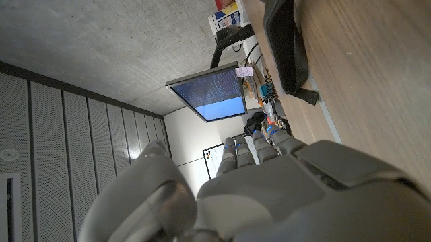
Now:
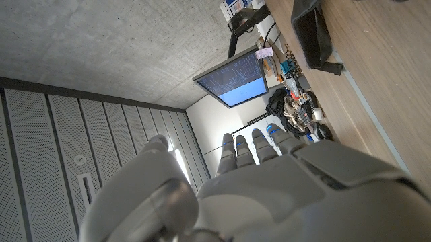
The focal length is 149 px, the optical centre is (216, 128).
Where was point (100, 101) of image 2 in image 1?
[59, 90]
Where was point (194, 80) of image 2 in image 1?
[167, 85]
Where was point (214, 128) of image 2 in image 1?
[191, 140]
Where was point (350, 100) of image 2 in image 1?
[323, 135]
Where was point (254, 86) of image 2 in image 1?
[233, 104]
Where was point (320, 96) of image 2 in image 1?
[294, 126]
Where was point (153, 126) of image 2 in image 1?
[121, 128]
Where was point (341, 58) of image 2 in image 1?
[317, 86]
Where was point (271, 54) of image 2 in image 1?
[251, 74]
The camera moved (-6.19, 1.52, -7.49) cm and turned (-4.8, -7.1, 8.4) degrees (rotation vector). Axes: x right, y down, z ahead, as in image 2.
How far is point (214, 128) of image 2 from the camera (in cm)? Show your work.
Match in image 1: (191, 140)
Lens distortion: small
Without the rotation = (191, 140) rotated by (4.8, 7.1, -8.4) degrees = (211, 130)
Shift in x = 211 - 214 = -3 px, too small to triangulate
Estimated depth: about 265.4 cm
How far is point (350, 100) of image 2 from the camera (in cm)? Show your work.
Match in image 1: (323, 135)
Lens distortion: small
Without the rotation = (323, 135) rotated by (4.8, 7.1, -8.4) degrees = (353, 104)
Shift in y = 104 - 100 = 4 px, too small to triangulate
Estimated depth: about 35.2 cm
